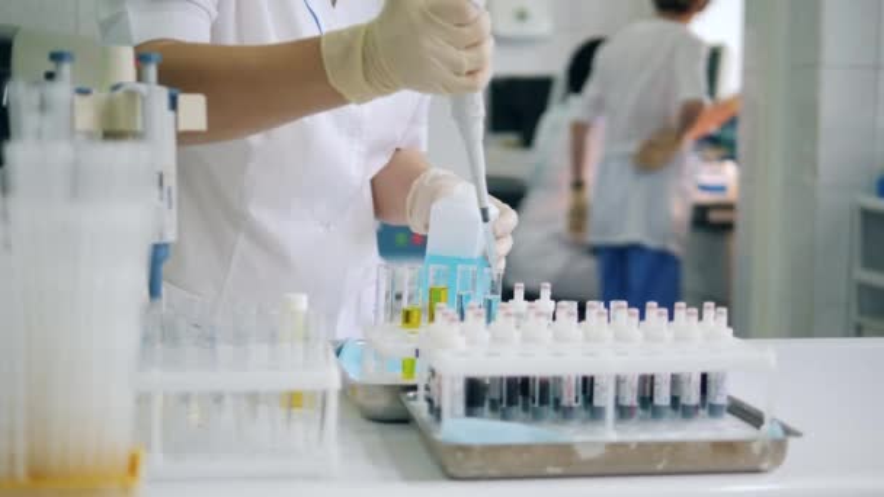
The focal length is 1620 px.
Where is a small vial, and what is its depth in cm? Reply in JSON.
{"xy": [718, 375], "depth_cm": 130.4}
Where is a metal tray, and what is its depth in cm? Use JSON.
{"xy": [607, 452], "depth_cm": 122.4}
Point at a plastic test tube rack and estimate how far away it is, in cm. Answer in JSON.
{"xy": [596, 375], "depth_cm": 127.1}
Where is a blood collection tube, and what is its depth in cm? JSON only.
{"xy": [628, 378], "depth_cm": 129.1}
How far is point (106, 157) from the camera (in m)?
1.07
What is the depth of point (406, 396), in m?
1.37
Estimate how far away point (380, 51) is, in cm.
152.6
